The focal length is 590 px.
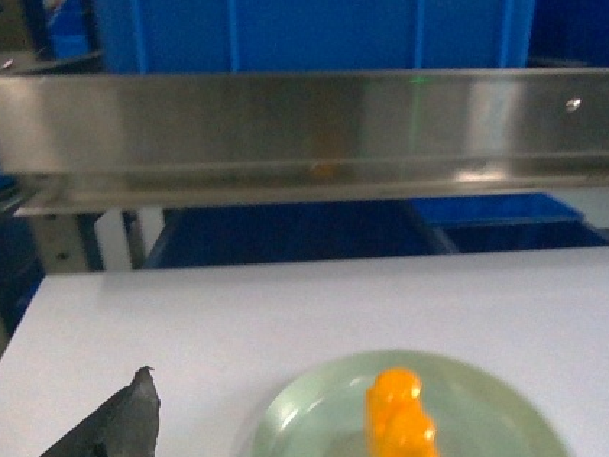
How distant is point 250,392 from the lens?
38.8 cm

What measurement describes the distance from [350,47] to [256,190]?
0.130 meters

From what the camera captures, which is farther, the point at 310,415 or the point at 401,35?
the point at 401,35

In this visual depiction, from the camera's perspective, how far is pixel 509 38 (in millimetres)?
434

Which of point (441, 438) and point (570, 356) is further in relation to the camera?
point (570, 356)

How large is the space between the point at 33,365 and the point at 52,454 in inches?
15.27

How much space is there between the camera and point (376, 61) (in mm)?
433

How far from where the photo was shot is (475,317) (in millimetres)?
459

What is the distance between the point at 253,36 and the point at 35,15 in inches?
9.38

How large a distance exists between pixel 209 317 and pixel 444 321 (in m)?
0.188

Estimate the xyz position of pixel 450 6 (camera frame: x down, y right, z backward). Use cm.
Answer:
(-15.7, 10.4, -42.1)

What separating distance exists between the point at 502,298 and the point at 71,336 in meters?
0.348

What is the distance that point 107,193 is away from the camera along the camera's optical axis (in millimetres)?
470

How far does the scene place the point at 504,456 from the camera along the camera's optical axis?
0.328m

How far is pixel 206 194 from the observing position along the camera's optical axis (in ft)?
1.539

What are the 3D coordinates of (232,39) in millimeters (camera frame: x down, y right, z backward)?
(-130, -49, -419)

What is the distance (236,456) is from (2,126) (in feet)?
0.934

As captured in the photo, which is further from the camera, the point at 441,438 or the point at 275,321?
the point at 275,321

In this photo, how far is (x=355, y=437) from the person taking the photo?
0.344 meters

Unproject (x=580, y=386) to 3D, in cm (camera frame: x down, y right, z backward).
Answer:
(11.0, 19.2, -38.5)

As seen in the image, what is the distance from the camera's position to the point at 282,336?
44.2 centimetres
